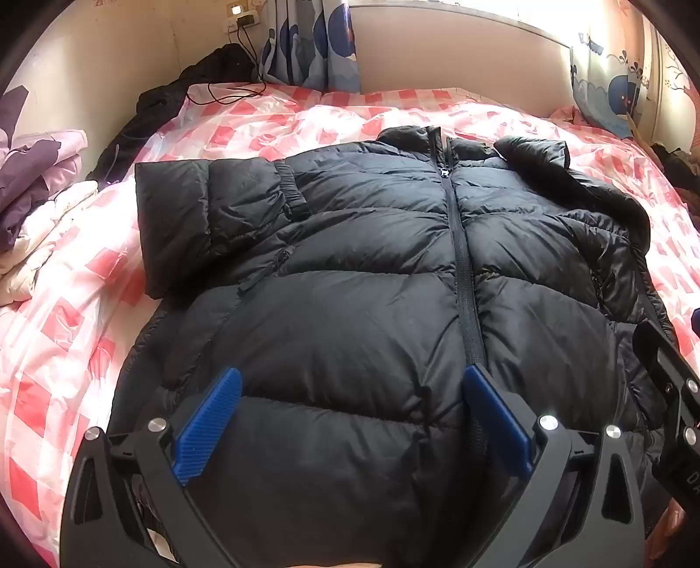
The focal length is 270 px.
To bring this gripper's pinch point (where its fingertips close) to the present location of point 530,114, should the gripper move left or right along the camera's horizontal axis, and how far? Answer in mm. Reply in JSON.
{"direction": "right", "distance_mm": 729}

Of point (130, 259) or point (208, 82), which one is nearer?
point (130, 259)

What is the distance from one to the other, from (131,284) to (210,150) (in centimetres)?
39.6

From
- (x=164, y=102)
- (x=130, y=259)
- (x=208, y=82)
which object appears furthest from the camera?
(x=208, y=82)

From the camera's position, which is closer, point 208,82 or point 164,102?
point 164,102

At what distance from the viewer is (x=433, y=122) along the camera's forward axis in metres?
0.533

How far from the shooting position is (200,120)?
20.13 inches

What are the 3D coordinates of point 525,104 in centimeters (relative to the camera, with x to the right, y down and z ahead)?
(69.5, -75.8, 70.5)

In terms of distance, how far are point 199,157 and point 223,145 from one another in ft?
0.210

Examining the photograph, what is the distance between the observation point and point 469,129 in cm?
52.1

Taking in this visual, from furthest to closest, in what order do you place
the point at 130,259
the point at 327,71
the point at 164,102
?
the point at 327,71 > the point at 164,102 > the point at 130,259

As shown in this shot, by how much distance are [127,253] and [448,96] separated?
0.930 metres

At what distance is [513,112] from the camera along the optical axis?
1.804 feet

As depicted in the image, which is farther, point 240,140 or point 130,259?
point 240,140

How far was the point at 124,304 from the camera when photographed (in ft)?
0.840

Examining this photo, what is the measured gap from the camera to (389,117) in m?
0.530

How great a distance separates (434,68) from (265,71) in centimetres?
57.8

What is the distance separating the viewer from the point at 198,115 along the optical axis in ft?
1.683

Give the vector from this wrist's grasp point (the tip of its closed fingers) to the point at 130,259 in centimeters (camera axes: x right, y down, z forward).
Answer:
(-32.1, -8.5, 16.2)

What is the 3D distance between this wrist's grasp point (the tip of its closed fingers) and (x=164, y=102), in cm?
77.0

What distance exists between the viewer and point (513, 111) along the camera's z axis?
0.555 meters

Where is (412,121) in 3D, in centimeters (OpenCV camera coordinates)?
(14.3, -40.4, 52.7)

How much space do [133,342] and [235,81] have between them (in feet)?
2.729

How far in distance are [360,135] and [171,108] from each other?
504 mm

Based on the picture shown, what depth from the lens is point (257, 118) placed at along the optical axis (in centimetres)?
55.9

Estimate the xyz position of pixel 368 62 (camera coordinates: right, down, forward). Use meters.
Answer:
(0.057, -0.798, 0.676)
